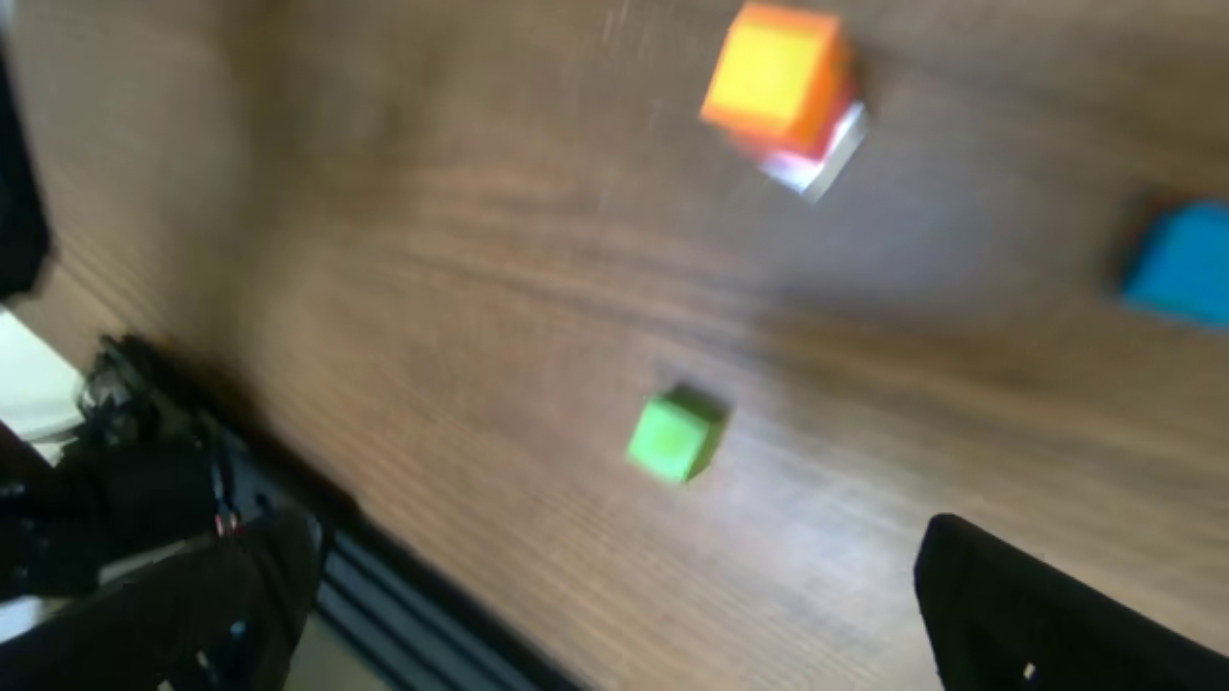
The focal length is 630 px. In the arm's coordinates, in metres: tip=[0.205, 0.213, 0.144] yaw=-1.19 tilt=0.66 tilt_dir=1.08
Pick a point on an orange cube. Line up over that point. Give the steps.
Orange cube: at (772, 71)
Going straight down, the gripper lands at: (801, 434)
Error right in the picture ≈ 0.003 m
Error up in the picture ≈ 0.109 m
Picture right, in the arm's axes = (cos(yaw), sin(yaw)) = (cos(-1.19), sin(-1.19)) = (0.372, -0.928)
Picture up, in the arm's axes = (-sin(yaw), cos(yaw)) = (0.928, 0.372)
Move = error right · picture right + error up · picture up = 0.003 · (0.372, -0.928) + 0.109 · (0.928, 0.372) = (0.102, 0.038) m
Goal = tip + move = (0.205, 0.213) + (0.102, 0.038) = (0.307, 0.251) m
Distance to move = √(0.102² + 0.038²) = 0.109 m
Lined up to begin with (within 0.02 m)? 0.109 ≥ 0.02, so no
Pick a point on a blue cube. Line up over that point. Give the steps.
Blue cube: at (1181, 267)
Going straight down, the gripper lands at: (801, 434)
Error right in the picture ≈ 0.103 m
Error up in the picture ≈ 0.057 m
Picture right, in the arm's axes = (cos(yaw), sin(yaw)) = (cos(-1.19), sin(-1.19)) = (0.372, -0.928)
Picture up, in the arm's axes = (-sin(yaw), cos(yaw)) = (0.928, 0.372)
Move = error right · picture right + error up · picture up = 0.103 · (0.372, -0.928) + 0.057 · (0.928, 0.372) = (0.091, -0.074) m
Goal = tip + move = (0.205, 0.213) + (0.091, -0.074) = (0.296, 0.139) m
Distance to move = √(0.091² + (-0.074)²) = 0.117 m
Lined up to begin with (within 0.02 m)? 0.117 ≥ 0.02, so no
